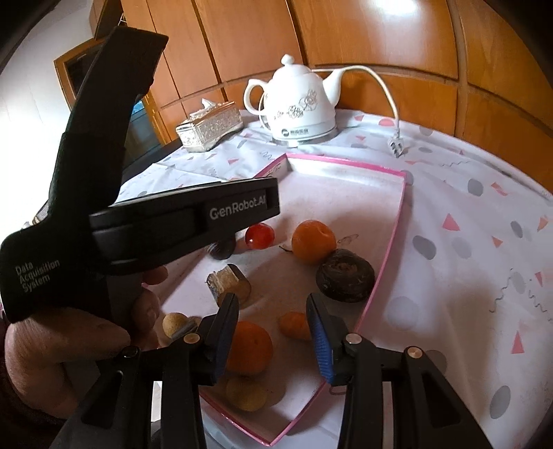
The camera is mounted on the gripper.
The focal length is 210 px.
**In three-dimensional space, how far apart are point (415,238) and point (182,317), in centimetres? Use a full sentence.**
The Euclidean distance from point (415,238) to point (182,317) measures 23.6 centimetres.

**Answer this for the image: point (415,238) closer to the camera than point (330,122)?**
Yes.

**Based on this photo, what's the distance between point (326,261) and point (193,194), in centimetres? Use a full sentence.**
The distance of point (326,261) from point (193,194) is about 12.6 centimetres.

**Which of point (200,152) and point (277,129) is at the front, depth-wise? Use a full sentence.**
In this photo, of point (200,152) and point (277,129), the one closer to the camera is point (277,129).

**Can you tell how far point (193,194) is from the camera, in centimetres? Use a full sentence.**
Point (193,194) sits 6.1 centimetres from the camera.

**How far into the scene is point (182,317), counting from the camera, in centimetres? Use a full sentence.**
Seen from the camera, point (182,317) lies at a depth of 16.3 centimetres.

**distance point (330,122) and point (200,152)
Use centimetres. Use a full sentence.**
The actual distance between point (330,122) and point (200,152) is close to 35.5 centimetres.

**At what distance from the camera does point (326,261) appear, in centimetres? Use a full sentence.**
The range from the camera to point (326,261) is 16.3 centimetres.

